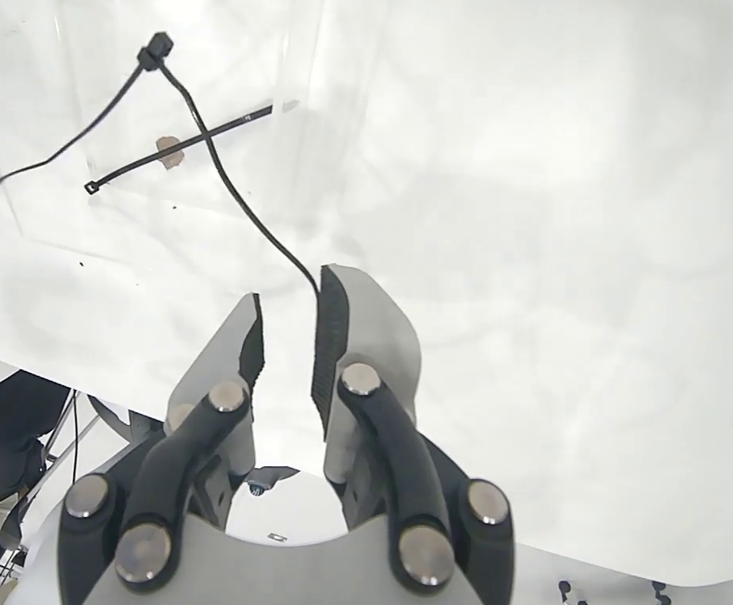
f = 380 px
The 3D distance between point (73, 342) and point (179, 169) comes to 18 centimetres.
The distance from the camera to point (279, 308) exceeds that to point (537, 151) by 6 centimetres.
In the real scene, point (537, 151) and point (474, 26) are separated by 5 centimetres, point to point.
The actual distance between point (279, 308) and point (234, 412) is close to 12 centimetres.
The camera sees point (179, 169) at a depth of 14 centimetres.
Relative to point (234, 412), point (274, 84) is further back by 4 centimetres.
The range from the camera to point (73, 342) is 23 centimetres.
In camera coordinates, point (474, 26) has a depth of 11 centimetres.
